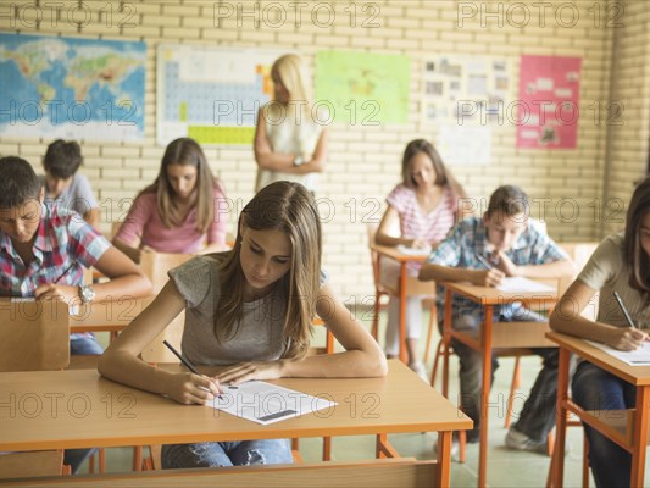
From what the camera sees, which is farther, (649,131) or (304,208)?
(649,131)

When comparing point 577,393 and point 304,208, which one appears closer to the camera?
point 304,208

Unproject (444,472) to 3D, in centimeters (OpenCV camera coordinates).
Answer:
(28, 53, 214)

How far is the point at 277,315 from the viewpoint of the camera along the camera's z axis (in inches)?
99.5

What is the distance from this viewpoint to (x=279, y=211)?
232 centimetres

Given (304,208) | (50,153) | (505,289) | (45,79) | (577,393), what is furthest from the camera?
(45,79)

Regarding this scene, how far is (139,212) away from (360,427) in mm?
2980

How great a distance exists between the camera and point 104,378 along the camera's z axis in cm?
233

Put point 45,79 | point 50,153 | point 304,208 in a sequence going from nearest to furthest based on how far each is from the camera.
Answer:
1. point 304,208
2. point 50,153
3. point 45,79

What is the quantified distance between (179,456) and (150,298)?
1186mm

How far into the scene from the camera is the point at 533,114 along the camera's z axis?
24.8 ft

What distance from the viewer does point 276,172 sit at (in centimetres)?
560

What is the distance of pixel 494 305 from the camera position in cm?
407

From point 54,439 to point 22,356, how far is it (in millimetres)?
808

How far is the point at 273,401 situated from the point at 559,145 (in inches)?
234

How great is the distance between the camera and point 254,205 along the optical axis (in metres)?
2.39

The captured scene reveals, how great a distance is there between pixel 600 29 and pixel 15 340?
618cm

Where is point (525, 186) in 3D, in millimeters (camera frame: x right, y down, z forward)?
(1654, -479, 7599)

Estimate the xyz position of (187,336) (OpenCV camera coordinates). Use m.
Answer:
(-0.38, 0.26, 2.55)

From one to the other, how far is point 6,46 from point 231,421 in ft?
17.2

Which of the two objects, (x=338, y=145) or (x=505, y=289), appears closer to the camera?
(x=505, y=289)

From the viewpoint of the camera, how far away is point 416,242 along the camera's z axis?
16.6 feet

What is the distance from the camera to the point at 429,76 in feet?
23.8
